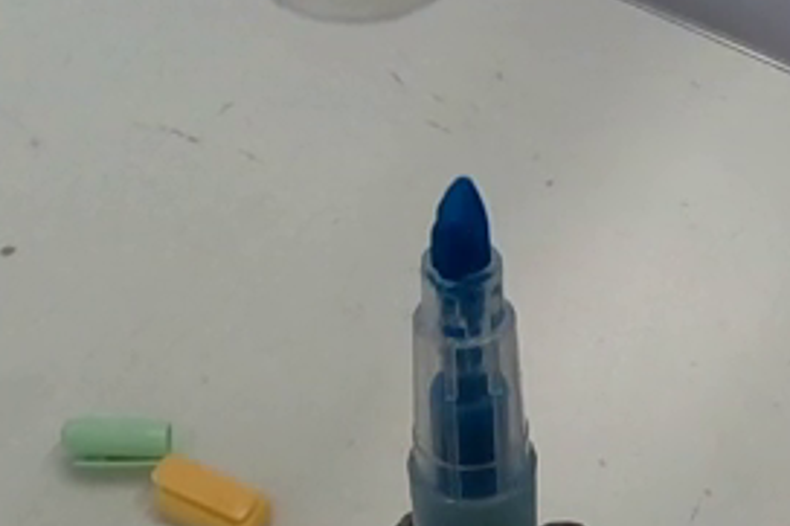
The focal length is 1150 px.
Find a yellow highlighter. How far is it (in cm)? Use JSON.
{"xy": [201, 501], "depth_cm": 43.2}
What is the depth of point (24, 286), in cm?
49.7
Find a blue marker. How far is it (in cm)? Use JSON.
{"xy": [474, 457], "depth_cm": 9.7}
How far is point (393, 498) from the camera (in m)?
0.467
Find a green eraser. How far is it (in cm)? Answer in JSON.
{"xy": [100, 443], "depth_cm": 44.2}
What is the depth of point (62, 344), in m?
0.482
